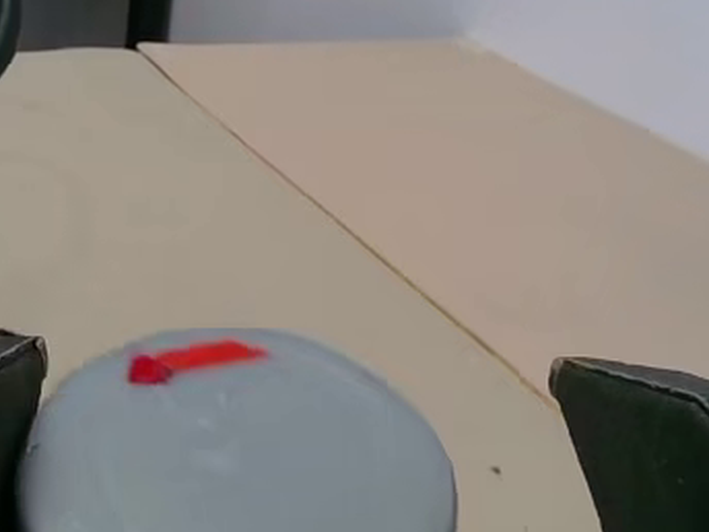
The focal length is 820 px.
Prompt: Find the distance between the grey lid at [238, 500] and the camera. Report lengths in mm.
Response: Close to 80 mm.

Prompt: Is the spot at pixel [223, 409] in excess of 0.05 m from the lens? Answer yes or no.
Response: Yes

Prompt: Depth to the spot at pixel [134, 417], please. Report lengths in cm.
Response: I'd estimate 8.7 cm.

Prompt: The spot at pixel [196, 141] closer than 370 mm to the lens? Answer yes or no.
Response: No

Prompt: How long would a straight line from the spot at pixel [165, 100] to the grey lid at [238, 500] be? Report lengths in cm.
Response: Close to 57.4 cm.

